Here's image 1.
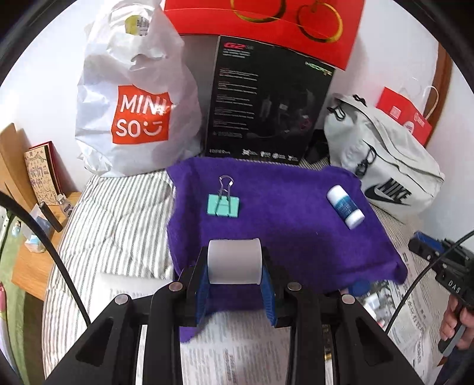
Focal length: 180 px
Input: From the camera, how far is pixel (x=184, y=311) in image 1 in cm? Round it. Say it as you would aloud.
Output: seven centimetres
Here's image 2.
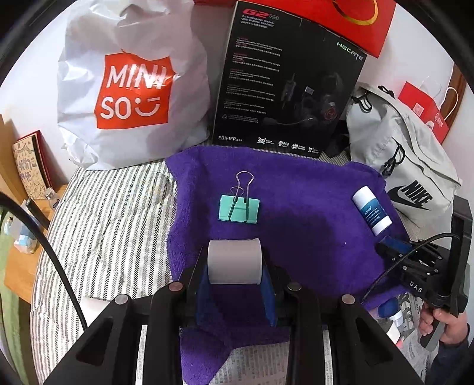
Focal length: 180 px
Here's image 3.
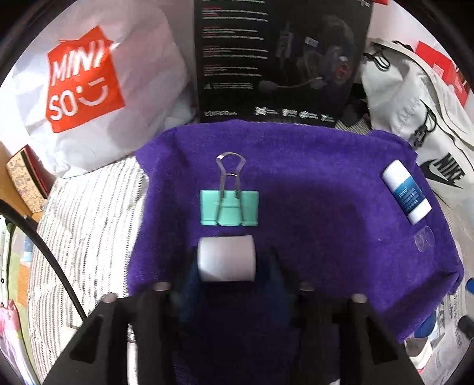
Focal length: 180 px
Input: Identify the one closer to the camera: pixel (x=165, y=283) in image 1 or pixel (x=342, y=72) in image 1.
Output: pixel (x=165, y=283) in image 1
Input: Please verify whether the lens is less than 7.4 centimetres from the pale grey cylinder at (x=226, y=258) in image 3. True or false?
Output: false
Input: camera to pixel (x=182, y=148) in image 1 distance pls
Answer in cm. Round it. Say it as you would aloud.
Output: twenty-nine centimetres
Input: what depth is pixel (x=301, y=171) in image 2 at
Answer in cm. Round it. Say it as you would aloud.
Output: twenty-five centimetres
